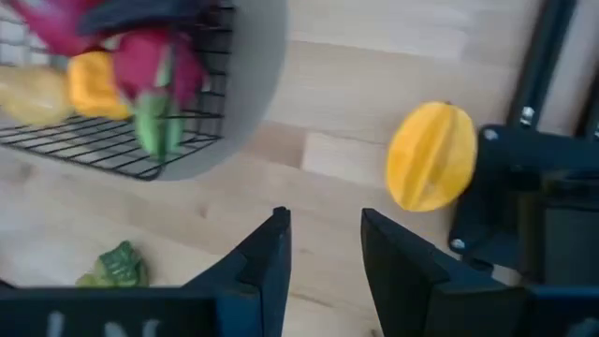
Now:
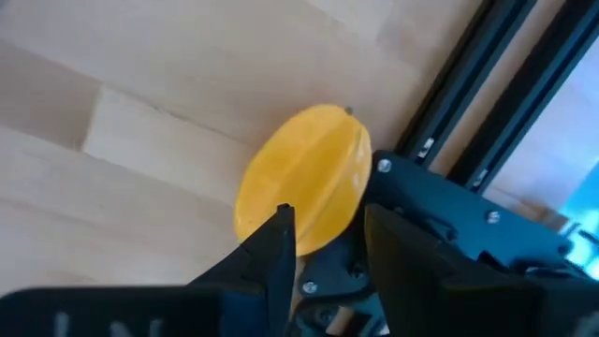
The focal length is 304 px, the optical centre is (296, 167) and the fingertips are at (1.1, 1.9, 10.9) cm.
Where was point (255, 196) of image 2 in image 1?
[395, 177]
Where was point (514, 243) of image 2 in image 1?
out of view
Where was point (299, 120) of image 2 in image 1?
[411, 118]
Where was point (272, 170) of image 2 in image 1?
[400, 157]
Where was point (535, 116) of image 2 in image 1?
out of view
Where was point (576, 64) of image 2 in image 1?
out of view
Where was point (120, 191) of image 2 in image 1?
[323, 189]
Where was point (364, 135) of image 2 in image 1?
[461, 114]
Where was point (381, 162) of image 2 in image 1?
[486, 132]
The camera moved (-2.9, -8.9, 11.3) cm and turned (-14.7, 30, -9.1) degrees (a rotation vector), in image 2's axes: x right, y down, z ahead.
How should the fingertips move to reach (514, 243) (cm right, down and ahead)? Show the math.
Match in image 1: out of view, so can't triangulate
Estimated depth: about 24.7 cm
Right of the camera: about 18.0 cm
Down from the camera: about 6.3 cm
Offset = (right, down, depth) - fingertips = (18.0, 6.3, 24.7) - (1.1, 1.9, 10.9) = (16.9, 4.4, 13.8) cm
Between the fingers? no
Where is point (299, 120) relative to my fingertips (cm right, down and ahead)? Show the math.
Match in image 1: (411, 118)
Lens distortion: small
With the camera's turn undone = (411, 118) rotated by (14.7, -30, 9.1) degrees = (261, 44)
Disparity in y = 44 - 120 = -76 px
Pixels from centre = 44 - 167 = -123 px
Depth = (focal length * move down - pixels from centre * move ahead) / disparity = (304 * (-8.9) - (-123) * 11.3) / (-76) = (-2705.6 - (-1389.9)) / (-76) = -1315.7 / (-76) = 17.3 cm
Right of the camera = (x - centre x) * depth / focal length = (299 - 296) * 17.3 / 304 = 0.2 cm
Down from the camera = (y - centre y) * depth / focal length = (120 - 167) * 17.3 / 304 = -2.7 cm
Offset = (right, down, depth) - fingertips = (0.2, -2.7, 17.3) - (1.1, 1.9, 10.9) = (-0.9, -4.6, 6.4) cm
Between the fingers? no
